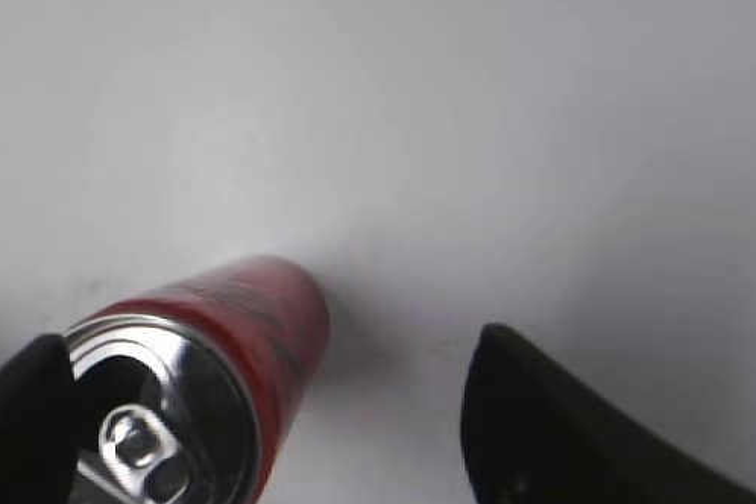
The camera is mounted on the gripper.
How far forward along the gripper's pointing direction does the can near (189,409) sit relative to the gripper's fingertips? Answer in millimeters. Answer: 6mm
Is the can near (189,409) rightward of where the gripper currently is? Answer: No
